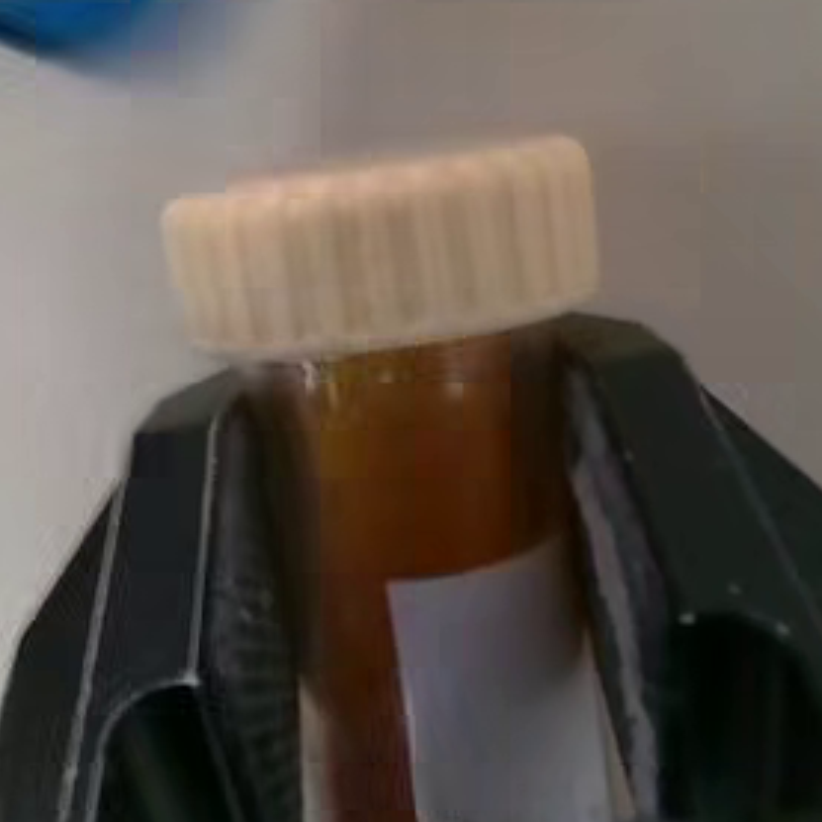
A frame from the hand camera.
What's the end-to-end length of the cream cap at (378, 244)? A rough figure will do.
Approx. 3 cm.

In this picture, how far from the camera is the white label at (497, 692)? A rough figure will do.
Approx. 9 cm.

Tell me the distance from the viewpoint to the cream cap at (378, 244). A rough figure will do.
Approx. 8 cm.

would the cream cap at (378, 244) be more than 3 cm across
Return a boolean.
False

